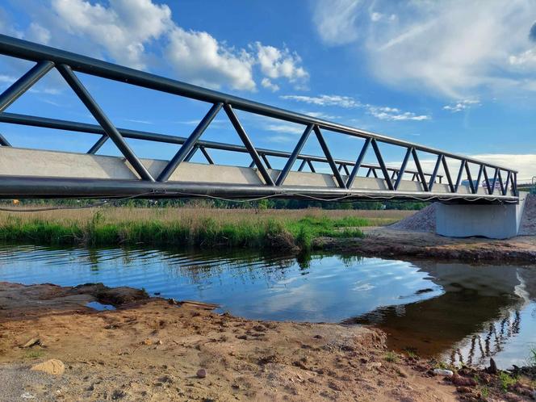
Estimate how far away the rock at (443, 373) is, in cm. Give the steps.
Edge pixels: (432, 371), (453, 374)
Actual span ≈ 27.1 cm
Apparent span = √((453 − 432)² + (374 − 371)²) = 21 px
Focal length ≈ 380 px
Depth = focal length × actual span ÷ apparent span = 380 × 27.1 ÷ 21 = 490.4 cm
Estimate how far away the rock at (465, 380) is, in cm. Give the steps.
Edge pixels: (451, 378), (476, 384)
Actual span ≈ 30.3 cm
Apparent span = √((476 − 451)² + (384 − 378)²) = 26 px
Depth = focal length × actual span ÷ apparent span = 380 × 30.3 ÷ 26 = 442.8 cm
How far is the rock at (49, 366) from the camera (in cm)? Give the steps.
Edge pixels: (32, 365), (64, 370)
Actual span ≈ 34.6 cm
Apparent span = √((64 − 32)² + (370 − 365)²) = 32 px
Depth = focal length × actual span ÷ apparent span = 380 × 34.6 ÷ 32 = 410.9 cm
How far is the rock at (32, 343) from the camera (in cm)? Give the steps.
Edge pixels: (21, 346), (41, 340)
Actual span ≈ 29.0 cm
Apparent span = √((41 − 21)² + (346 − 340)²) = 21 px
Depth = focal length × actual span ÷ apparent span = 380 × 29.0 ÷ 21 = 524.8 cm
